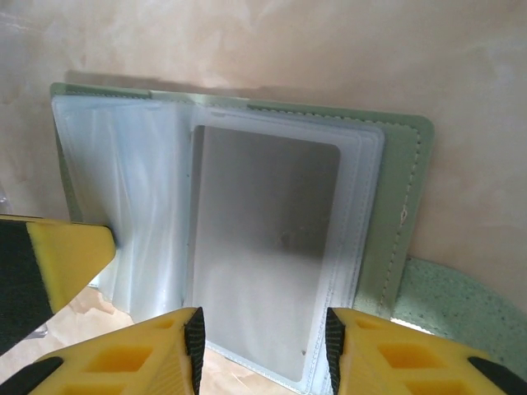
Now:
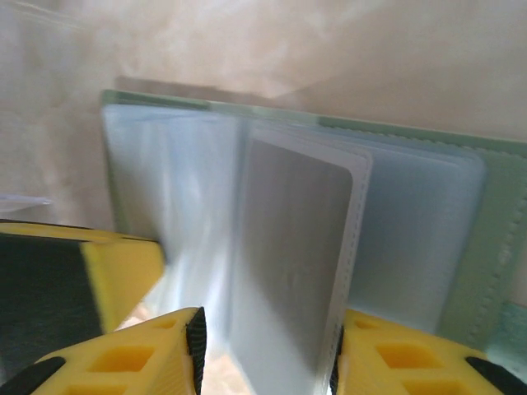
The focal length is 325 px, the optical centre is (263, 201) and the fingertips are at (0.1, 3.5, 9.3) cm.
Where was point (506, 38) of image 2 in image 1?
[392, 26]
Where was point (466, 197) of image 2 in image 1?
[370, 164]
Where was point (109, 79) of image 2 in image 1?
[60, 73]
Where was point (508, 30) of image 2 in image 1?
[393, 20]
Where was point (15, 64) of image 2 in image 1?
out of view
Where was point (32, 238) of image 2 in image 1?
out of view
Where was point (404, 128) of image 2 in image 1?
[320, 107]
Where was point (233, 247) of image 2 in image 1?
[181, 228]
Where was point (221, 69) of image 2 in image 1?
[162, 61]
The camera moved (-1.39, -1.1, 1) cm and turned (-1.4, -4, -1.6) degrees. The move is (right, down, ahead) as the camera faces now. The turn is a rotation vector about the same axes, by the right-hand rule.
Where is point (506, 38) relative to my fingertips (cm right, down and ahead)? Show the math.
Match in image 1: (392, 26)
Lens distortion: small
Without the rotation = (392, 26) rotated by (1.4, 4, 1.6) degrees = (426, 14)
Parallax in x = 426 - 506 = -80 px
Pixels from centre = 426 - 263 = 163 px
Depth = (focal length * move right - pixels from centre * move ahead) / parallax = (325 * (-1.39) - 163 * 1) / (-80) = (-451.75 - 163) / (-80) = -614.75 / (-80) = 7.7 cm
Right of the camera = (x - centre x) * depth / focal length = (506 - 263) * 7.7 / 325 = 5.8 cm
Down from the camera = (y - centre y) * depth / focal length = (38 - 201) * 7.7 / 325 = -3.9 cm
From the fingertips = (right, down, depth) - fingertips = (5.8, -3.9, 7.7) - (0.1, 3.5, 9.3) = (5.7, -7.4, -1.6) cm
Between the fingers? no
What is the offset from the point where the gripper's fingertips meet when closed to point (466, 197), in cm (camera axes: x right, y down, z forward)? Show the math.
Match in image 1: (370, 164)
Lens distortion: small
Without the rotation = (370, 164) rotated by (1.4, 4, 1.6) degrees = (397, 158)
Parallax in x = 397 - 466 = -69 px
Pixels from centre = 397 - 263 = 134 px
Depth = (focal length * move right - pixels from centre * move ahead) / parallax = (325 * (-1.39) - 134 * 1) / (-69) = (-451.75 - 134) / (-69) = -585.75 / (-69) = 8.5 cm
Right of the camera = (x - centre x) * depth / focal length = (466 - 263) * 8.5 / 325 = 5.3 cm
Down from the camera = (y - centre y) * depth / focal length = (197 - 201) * 8.5 / 325 = -0.1 cm
From the fingertips = (right, down, depth) - fingertips = (5.3, -0.1, 8.5) - (0.1, 3.5, 9.3) = (5.2, -3.6, -0.8) cm
Between the fingers? no
